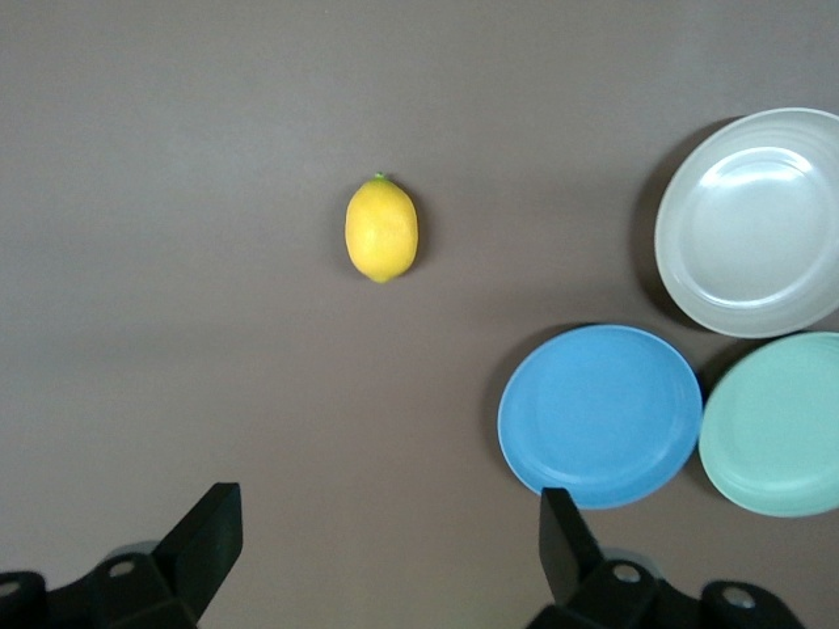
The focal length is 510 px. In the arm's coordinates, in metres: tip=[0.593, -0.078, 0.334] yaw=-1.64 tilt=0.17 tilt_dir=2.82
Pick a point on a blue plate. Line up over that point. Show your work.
Blue plate: at (601, 409)
Going straight down, the gripper lands at: (427, 297)
Error right in the image ~ 0.173 m
Error up in the image ~ -0.116 m
Image right, in the arm's axes = (cos(yaw), sin(yaw)) = (cos(-1.64), sin(-1.64)) = (-0.069, -0.998)
Image up, in the arm's axes = (-sin(yaw), cos(yaw)) = (0.998, -0.069)
Move = error right * image right + error up * image up = 0.173 * (-0.069, -0.998) + (-0.116) * (0.998, -0.069) = (-0.128, -0.165) m
New position = tip + move = (0.593, -0.078) + (-0.128, -0.165) = (0.465, -0.243) m
Length of the move = sqrt((-0.128)**2 + (-0.165)**2) = 0.209 m
Lined up to begin with (within 0.02 m)? 0.209 >= 0.02, so no
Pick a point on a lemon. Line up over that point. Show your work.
Lemon: at (380, 229)
Going straight down, the gripper lands at: (427, 297)
Error right in the image ~ -0.035 m
Error up in the image ~ 0.071 m
Image right, in the arm's axes = (cos(yaw), sin(yaw)) = (cos(-1.64), sin(-1.64)) = (-0.069, -0.998)
Image up, in the arm's axes = (-sin(yaw), cos(yaw)) = (0.998, -0.069)
Move = error right * image right + error up * image up = -0.035 * (-0.069, -0.998) + 0.071 * (0.998, -0.069) = (0.073, 0.030) m
New position = tip + move = (0.593, -0.078) + (0.073, 0.030) = (0.666, -0.048) m
Length of the move = sqrt(0.073**2 + 0.030**2) = 0.079 m
Lined up to begin with (within 0.02 m)? 0.079 >= 0.02, so no
